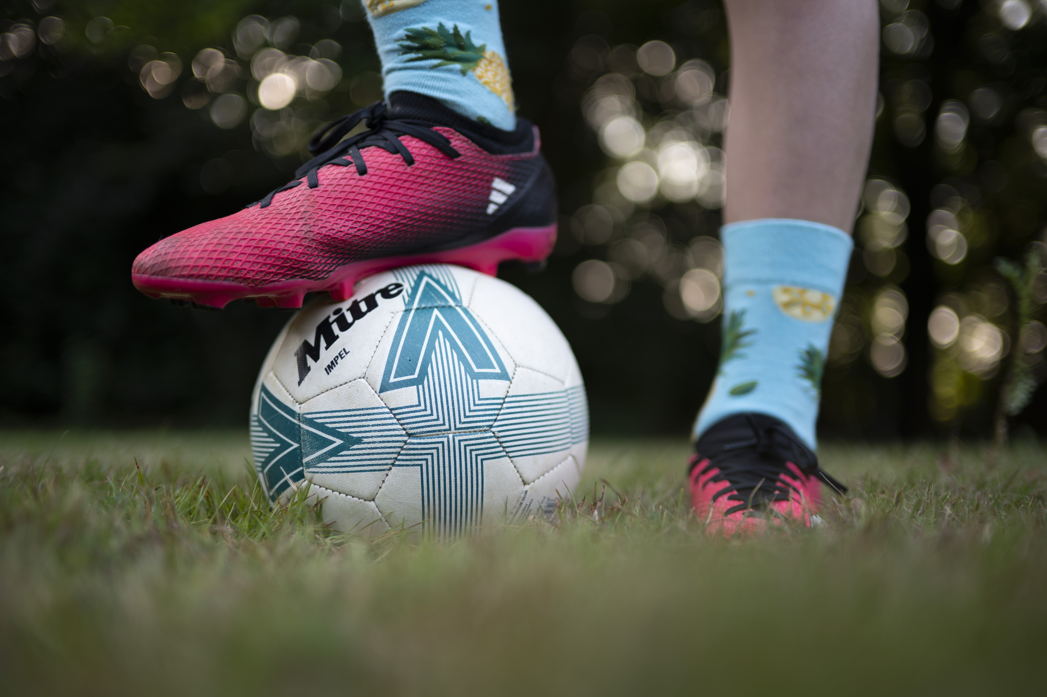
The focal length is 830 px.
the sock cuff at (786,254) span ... 9 centimetres
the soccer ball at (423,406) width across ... 21 centimetres
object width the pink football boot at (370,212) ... 10 centimetres
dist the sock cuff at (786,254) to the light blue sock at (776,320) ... 5 centimetres
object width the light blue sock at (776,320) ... 8 centimetres
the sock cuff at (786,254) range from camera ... 58 centimetres
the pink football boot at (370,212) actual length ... 28 centimetres
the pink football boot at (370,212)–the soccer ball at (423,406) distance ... 13 centimetres
